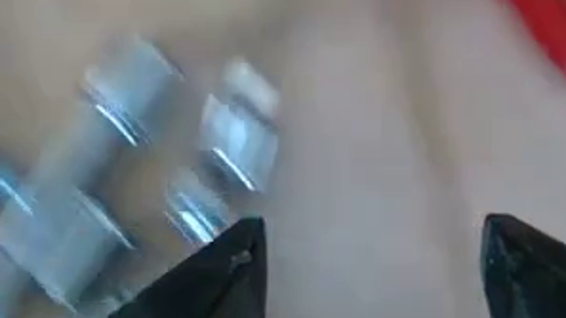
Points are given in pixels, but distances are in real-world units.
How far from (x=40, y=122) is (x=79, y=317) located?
0.052m

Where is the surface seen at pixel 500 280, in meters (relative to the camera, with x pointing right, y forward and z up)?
(0.035, 0.099, -0.020)

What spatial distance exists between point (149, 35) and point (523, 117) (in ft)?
0.335

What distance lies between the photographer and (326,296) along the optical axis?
5.84 inches

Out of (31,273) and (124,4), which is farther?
(124,4)

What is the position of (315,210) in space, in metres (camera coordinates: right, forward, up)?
(0.008, 0.154, -0.013)

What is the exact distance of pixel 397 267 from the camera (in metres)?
0.150

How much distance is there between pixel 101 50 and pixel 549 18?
118 mm

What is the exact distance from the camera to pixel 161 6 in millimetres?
170

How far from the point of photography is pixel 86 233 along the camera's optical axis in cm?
14.1

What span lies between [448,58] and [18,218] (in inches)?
4.53

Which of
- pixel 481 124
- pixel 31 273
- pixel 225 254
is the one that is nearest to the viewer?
pixel 225 254

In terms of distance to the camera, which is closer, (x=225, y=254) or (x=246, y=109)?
(x=225, y=254)

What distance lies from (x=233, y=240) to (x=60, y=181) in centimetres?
7.0

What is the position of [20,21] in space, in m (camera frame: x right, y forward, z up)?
(-0.070, 0.168, 0.037)

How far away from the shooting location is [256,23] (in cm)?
16.8

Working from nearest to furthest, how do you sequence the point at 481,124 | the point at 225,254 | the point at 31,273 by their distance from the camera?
the point at 225,254 → the point at 31,273 → the point at 481,124

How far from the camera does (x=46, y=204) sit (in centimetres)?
14.5

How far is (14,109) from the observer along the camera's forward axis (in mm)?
162

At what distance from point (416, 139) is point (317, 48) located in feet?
0.119

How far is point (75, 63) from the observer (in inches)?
6.50

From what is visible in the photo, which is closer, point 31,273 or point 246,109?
point 31,273

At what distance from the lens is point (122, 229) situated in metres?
0.146
